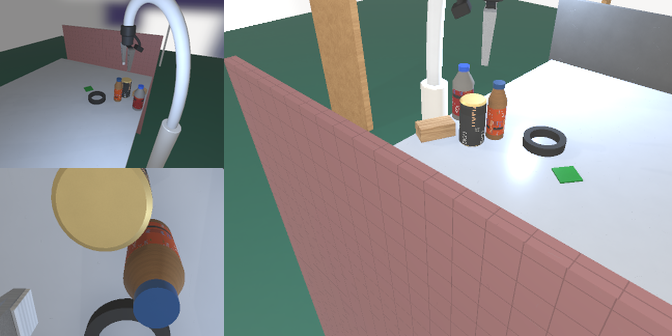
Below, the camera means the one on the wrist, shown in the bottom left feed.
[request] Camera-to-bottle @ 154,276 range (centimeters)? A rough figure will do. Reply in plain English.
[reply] The bottle @ 154,276 appears at a camera distance of 19 cm.
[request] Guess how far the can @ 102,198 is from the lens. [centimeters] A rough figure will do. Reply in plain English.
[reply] Seen from the camera, the can @ 102,198 lies at a depth of 19 cm.
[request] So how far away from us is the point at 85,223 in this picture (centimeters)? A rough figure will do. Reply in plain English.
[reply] The camera sees the point at 85,223 at a depth of 20 cm.
